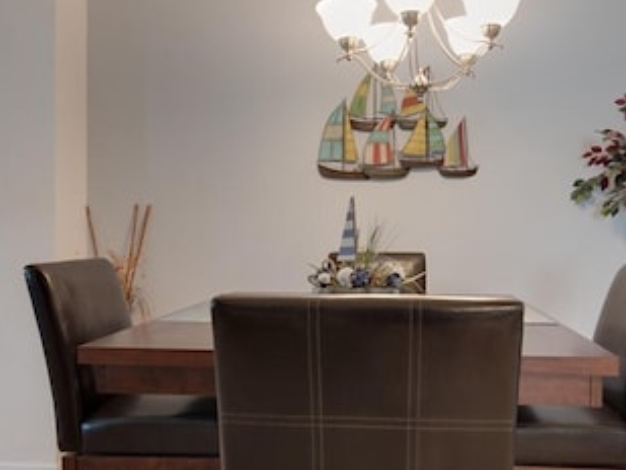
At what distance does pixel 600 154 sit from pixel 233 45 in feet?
6.28

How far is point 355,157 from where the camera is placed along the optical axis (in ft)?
9.16

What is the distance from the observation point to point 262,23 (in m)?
2.89

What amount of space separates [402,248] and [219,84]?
1267 mm

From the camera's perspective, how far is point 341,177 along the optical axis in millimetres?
2826

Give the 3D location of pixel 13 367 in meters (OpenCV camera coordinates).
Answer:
(-1.36, 0.61, 2.65)

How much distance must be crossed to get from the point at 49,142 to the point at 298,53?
1.26m

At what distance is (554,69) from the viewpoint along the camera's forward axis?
2.72 meters

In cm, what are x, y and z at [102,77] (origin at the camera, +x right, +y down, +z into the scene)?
(-108, -82, 297)

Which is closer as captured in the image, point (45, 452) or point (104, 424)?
point (104, 424)

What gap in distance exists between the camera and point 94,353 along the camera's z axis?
141 cm

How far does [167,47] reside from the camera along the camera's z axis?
2949mm

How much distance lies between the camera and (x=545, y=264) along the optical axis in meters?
2.72

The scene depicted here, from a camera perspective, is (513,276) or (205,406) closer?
(205,406)

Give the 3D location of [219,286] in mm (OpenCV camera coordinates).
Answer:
(-471, 268, 2918)

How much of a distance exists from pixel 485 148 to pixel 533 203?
37cm

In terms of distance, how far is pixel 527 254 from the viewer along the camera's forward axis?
2729mm

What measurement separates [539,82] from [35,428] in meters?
2.93

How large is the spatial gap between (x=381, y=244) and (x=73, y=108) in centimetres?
168

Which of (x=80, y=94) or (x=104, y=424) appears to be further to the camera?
(x=80, y=94)

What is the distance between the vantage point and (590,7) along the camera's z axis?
8.86 feet
